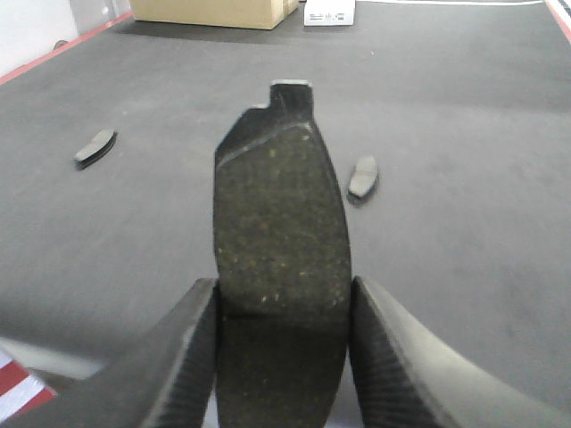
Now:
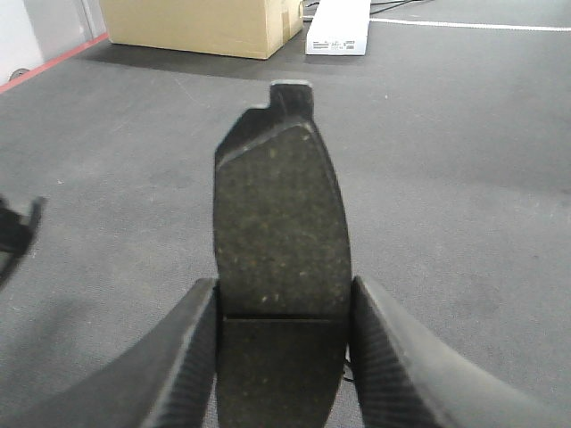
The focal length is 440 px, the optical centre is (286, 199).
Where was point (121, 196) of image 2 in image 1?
[176, 119]
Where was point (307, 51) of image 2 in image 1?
[305, 23]
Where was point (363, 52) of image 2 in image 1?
[351, 22]
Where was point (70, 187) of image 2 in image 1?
[134, 115]
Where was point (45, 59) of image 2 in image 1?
[79, 33]
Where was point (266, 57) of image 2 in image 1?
[271, 28]
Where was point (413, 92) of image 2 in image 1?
[393, 49]
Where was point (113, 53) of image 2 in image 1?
[139, 27]
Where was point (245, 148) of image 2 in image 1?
moved
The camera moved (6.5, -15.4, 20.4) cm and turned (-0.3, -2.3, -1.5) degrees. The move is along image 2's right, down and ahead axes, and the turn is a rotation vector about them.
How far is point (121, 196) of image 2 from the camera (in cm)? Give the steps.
Match in image 1: (176, 119)
Lens distortion: small
With the camera's turn undone = (176, 119) rotated by (0.3, 2.3, 1.5) degrees = (197, 115)
Shift in y = 115 - 196 = -81 px
Pixels from centre = 115 - 199 = -84 px
Depth = (focal length * move down - pixels from centre * move ahead) / shift = (440 * (-15.4) - (-84) * 20.4) / (-81) = (-6776 - (-1713.6)) / (-81) = -5062.4 / (-81) = 62.5 cm
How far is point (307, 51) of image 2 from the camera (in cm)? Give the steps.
Match in image 1: (305, 23)
Lens distortion: small
With the camera's turn undone = (305, 23) rotated by (0.3, 2.3, 1.5) degrees = (327, 21)
Shift in y = 21 - 51 = -30 px
Pixels from centre = 21 - 199 = -178 px
Depth = (focal length * move down - pixels from centre * move ahead) / shift = (440 * (-15.4) - (-178) * 20.4) / (-30) = (-6776 - (-3631.2)) / (-30) = -3144.8 / (-30) = 104.8 cm
